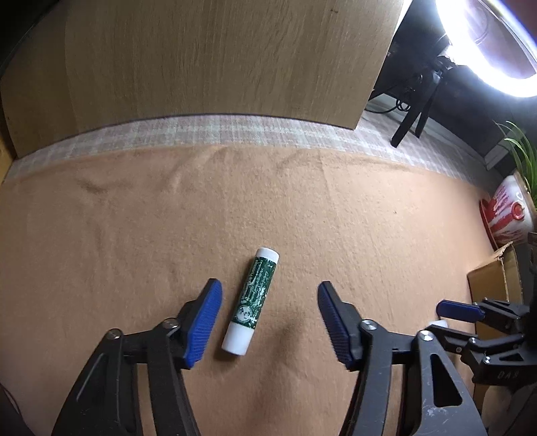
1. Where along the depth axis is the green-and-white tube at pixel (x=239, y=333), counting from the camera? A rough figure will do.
Around 0.11 meters.
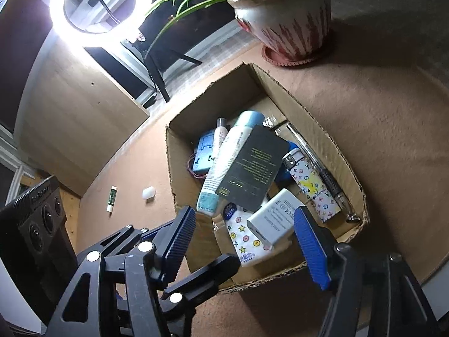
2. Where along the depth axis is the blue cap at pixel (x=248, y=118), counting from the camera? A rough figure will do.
Around 0.24 meters.
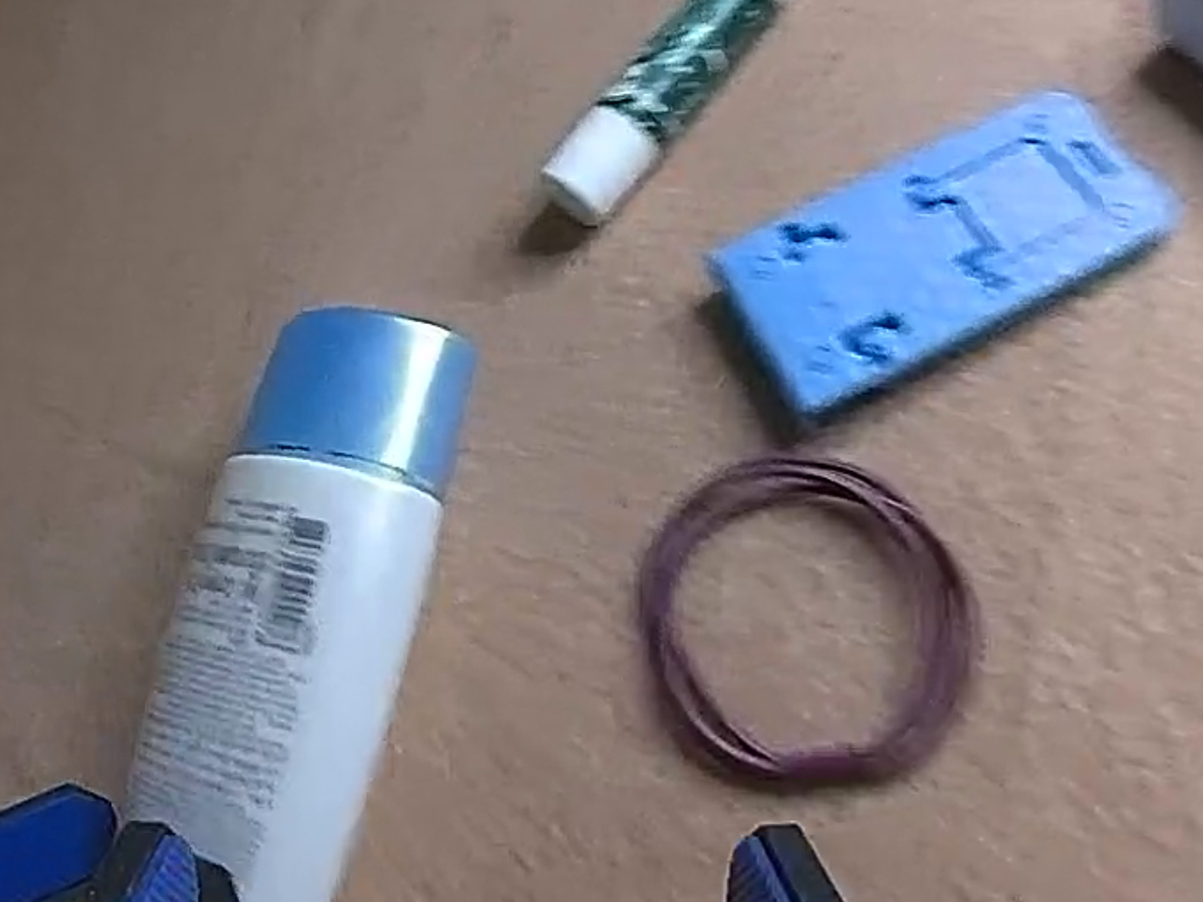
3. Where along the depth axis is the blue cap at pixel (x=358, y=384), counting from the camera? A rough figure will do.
Around 0.18 meters.
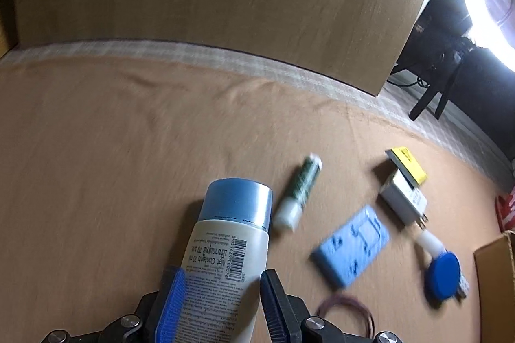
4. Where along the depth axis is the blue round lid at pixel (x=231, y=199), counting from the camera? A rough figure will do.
Around 0.15 meters.
